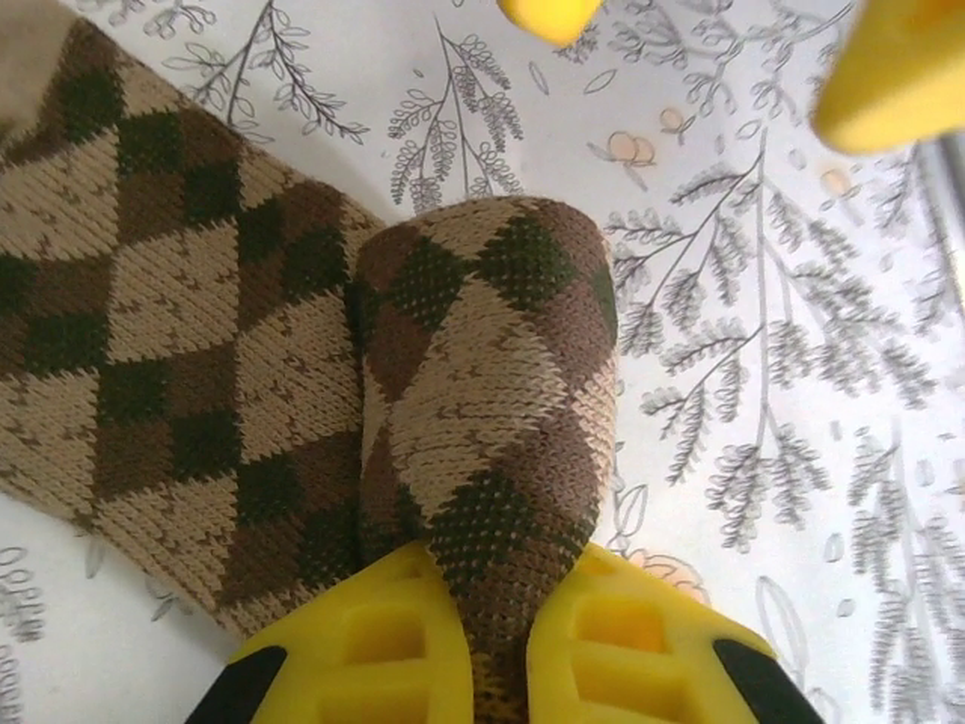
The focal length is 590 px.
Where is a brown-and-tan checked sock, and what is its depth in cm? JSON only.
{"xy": [266, 388], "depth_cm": 10.5}
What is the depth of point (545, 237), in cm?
8.6
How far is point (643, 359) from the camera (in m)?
0.141
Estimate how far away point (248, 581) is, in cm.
9.6
